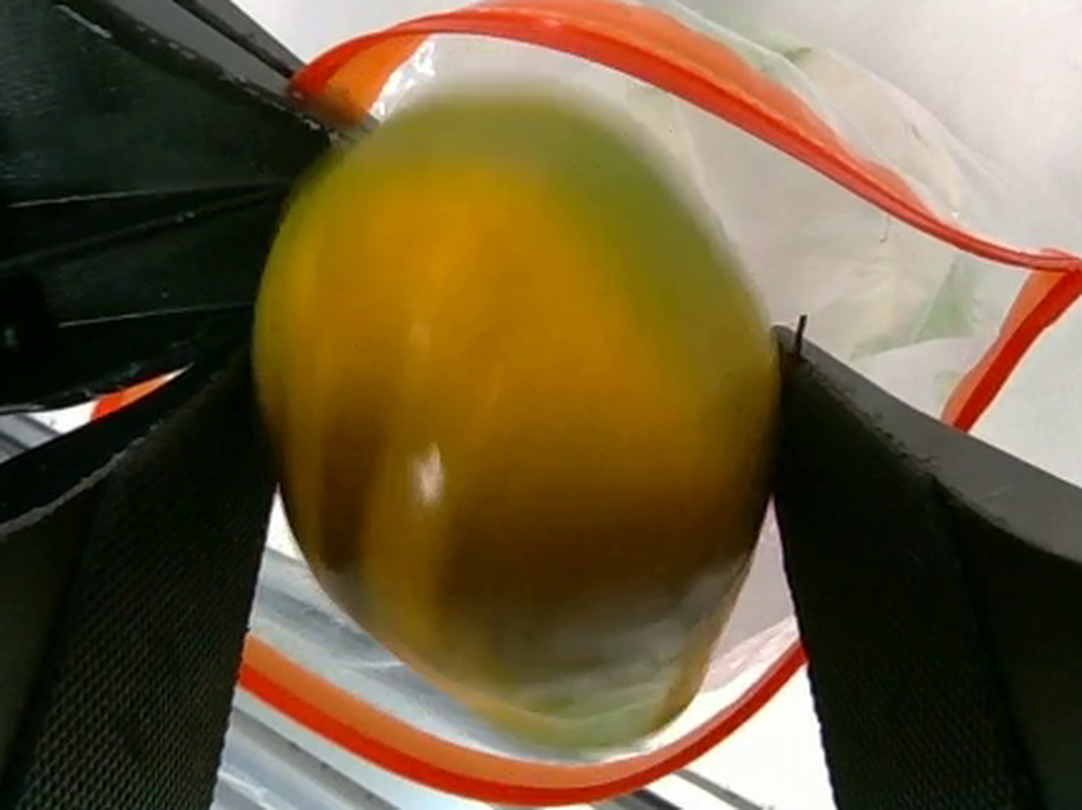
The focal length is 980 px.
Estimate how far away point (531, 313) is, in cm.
11.5
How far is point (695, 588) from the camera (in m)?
0.13
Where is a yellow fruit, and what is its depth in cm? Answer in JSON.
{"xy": [518, 361], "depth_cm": 11.5}
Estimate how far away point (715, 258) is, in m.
0.13
